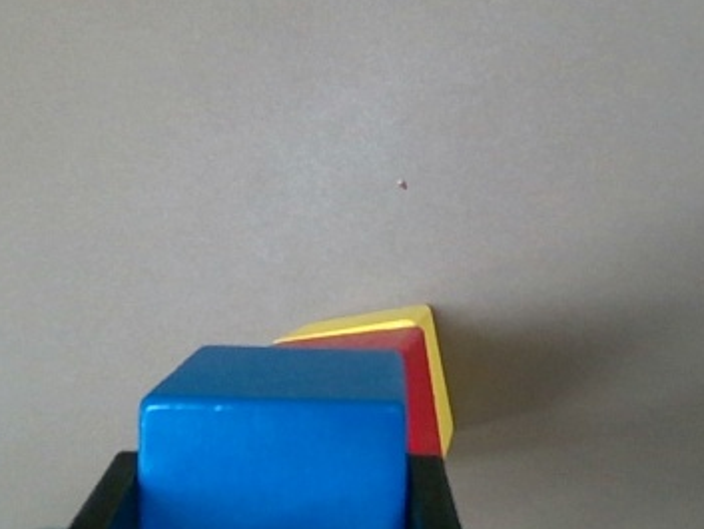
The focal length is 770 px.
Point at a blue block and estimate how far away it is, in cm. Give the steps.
Pixel: (272, 506)
Opposite edges: (138, 509), (405, 509)
Size in pixels = 405 - 138 = 267 px
Real size ~ 4.8 cm
Distance from the camera = focal length * real size / size in pixels = 770 * 4.8 / 267 = 13.8 cm
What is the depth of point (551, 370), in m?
0.285
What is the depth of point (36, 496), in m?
0.335
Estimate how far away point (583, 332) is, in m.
0.282
